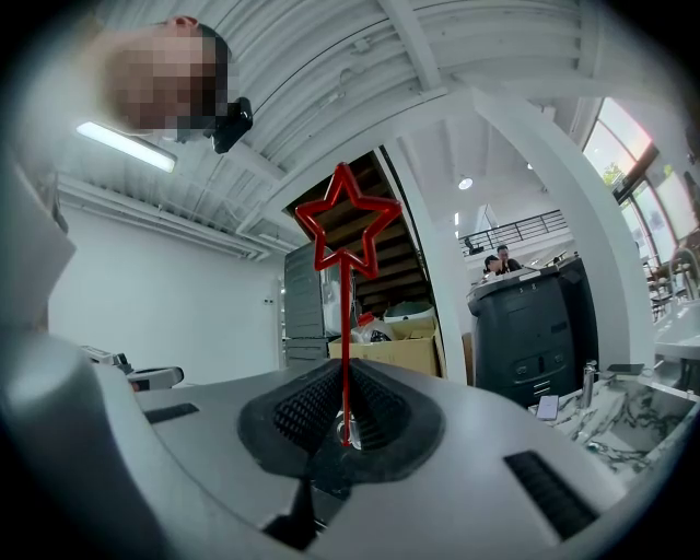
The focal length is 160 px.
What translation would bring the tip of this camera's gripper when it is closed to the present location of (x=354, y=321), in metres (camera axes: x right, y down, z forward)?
(0.060, 0.351, 1.431)

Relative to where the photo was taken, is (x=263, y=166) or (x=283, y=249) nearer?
(x=263, y=166)

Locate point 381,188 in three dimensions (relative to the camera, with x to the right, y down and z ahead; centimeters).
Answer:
(35.1, -99.0, 168.4)

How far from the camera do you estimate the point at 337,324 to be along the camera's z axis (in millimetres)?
1283

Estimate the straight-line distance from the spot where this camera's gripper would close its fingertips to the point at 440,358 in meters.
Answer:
0.641

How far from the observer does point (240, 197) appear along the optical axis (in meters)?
1.850

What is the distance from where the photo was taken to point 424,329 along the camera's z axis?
3.512 feet

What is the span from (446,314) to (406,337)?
41.9cm

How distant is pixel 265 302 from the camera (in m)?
2.930

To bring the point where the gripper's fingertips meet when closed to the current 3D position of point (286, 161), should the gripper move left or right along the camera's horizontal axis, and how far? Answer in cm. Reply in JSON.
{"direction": "left", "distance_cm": 68.2}

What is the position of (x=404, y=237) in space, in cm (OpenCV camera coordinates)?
(70.9, -52.3, 205.5)

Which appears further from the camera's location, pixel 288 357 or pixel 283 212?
pixel 283 212

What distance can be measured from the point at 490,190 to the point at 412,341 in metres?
5.929

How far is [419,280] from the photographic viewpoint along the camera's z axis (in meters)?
2.391

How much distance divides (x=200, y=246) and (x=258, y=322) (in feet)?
5.342

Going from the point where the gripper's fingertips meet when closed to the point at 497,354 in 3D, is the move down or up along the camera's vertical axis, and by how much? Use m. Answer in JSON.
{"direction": "down", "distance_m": 0.378}

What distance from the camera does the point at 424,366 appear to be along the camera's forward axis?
582 mm

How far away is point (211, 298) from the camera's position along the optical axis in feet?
7.049

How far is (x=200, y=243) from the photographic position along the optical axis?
2.028 m

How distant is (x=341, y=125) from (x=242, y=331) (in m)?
3.108

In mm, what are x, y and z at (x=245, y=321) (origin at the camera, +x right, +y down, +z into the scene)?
(-1773, 732, 2525)

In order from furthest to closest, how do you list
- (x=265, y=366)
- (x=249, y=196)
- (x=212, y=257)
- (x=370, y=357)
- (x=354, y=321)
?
(x=265, y=366) > (x=212, y=257) > (x=249, y=196) > (x=354, y=321) > (x=370, y=357)

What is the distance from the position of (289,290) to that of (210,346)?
1771 mm

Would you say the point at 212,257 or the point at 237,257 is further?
the point at 237,257

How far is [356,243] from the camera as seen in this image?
2.291m

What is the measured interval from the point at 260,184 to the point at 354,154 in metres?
1.211

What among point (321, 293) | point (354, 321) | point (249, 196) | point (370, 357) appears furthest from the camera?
point (249, 196)
